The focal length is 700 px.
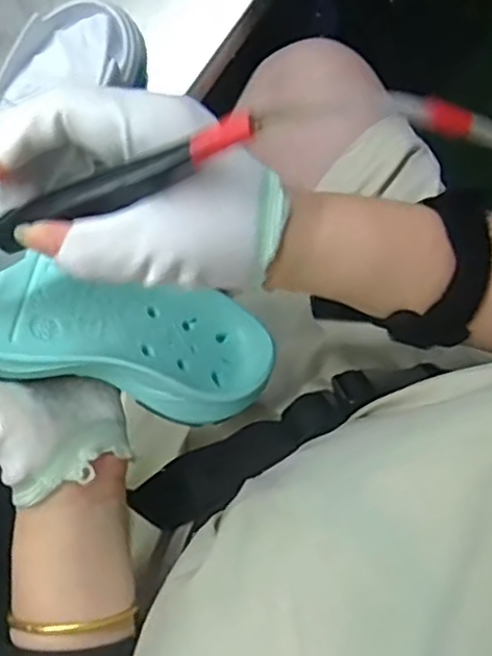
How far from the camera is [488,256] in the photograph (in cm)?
29.4

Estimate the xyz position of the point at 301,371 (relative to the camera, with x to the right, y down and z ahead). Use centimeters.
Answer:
(3.1, 2.4, 40.3)

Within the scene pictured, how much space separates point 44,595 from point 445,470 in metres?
0.188

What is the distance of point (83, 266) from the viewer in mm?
257

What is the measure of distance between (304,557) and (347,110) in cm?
40.9

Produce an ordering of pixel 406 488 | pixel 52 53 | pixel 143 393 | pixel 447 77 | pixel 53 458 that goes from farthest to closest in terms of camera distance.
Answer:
pixel 447 77, pixel 52 53, pixel 143 393, pixel 53 458, pixel 406 488

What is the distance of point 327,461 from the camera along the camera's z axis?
28.8 cm

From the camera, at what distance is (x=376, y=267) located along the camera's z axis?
0.291 metres

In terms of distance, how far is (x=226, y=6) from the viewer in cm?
51.5

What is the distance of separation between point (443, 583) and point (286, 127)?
1.405ft

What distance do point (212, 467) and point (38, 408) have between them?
0.104 m

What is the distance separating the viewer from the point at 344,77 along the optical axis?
55.5 cm

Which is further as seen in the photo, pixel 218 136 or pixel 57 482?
pixel 57 482

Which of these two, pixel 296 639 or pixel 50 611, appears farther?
pixel 50 611

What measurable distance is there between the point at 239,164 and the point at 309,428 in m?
0.149

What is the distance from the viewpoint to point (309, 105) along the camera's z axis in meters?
0.560

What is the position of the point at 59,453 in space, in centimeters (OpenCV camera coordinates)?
(-8.4, 5.6, 31.4)

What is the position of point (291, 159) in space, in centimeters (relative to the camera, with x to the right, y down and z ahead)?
(3.7, -13.9, 57.6)

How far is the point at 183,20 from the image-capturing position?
0.513 meters

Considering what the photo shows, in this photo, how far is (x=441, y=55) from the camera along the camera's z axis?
127.9cm

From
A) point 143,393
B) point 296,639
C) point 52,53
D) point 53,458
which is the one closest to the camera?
point 296,639

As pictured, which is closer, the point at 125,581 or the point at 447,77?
the point at 125,581

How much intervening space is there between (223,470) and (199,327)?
7.6 centimetres
